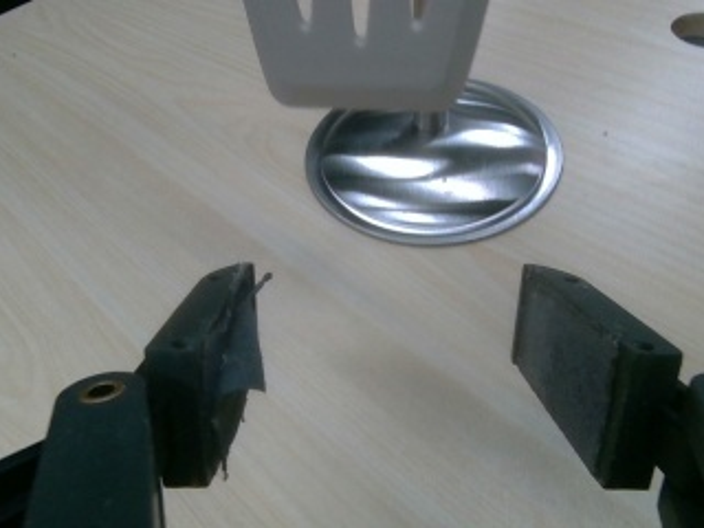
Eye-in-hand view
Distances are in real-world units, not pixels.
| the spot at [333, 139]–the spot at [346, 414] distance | 6.6 inches |
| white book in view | Nope |
